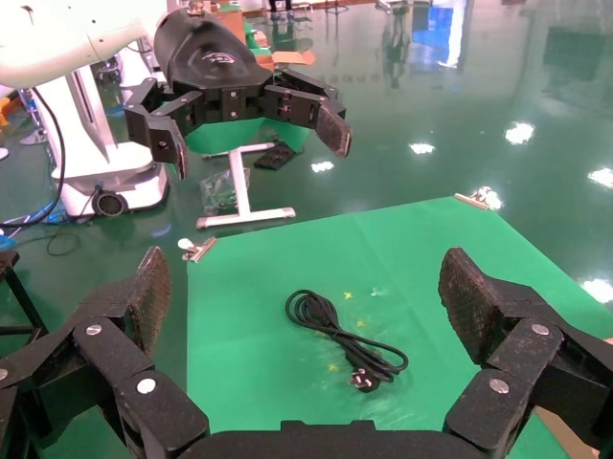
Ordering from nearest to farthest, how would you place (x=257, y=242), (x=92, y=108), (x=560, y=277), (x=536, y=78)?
(x=560, y=277) → (x=257, y=242) → (x=92, y=108) → (x=536, y=78)

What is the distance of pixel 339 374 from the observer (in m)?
0.527

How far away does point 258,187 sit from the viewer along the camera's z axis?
2.246m

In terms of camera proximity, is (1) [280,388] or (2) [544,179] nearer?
(1) [280,388]

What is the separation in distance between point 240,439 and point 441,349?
0.540 meters

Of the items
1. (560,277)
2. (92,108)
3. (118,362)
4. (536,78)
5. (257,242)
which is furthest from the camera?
(536,78)

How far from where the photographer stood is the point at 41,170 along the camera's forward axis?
269.1 centimetres

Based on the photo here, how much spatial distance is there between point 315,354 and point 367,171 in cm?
180.8

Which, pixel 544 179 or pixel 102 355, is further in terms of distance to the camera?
pixel 544 179

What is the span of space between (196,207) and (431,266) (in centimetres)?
171.5

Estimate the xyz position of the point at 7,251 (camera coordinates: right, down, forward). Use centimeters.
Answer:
(-89.7, 6.7, 117.8)

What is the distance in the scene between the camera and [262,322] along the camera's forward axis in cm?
60.1

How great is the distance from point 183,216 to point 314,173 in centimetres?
75.4

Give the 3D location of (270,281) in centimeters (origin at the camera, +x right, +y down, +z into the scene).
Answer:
(-6.0, 8.5, 67.6)

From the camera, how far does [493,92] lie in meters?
2.981

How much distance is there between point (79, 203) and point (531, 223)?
2097 millimetres

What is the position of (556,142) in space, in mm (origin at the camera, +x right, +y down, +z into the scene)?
(1331, -463, 2326)

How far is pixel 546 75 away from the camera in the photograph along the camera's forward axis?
10.329 ft

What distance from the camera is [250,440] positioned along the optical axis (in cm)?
6.8

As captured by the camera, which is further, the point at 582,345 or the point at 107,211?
the point at 107,211

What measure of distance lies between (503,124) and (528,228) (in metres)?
1.034

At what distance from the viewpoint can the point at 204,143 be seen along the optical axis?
168.1cm

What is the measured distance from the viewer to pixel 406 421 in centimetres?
47.5
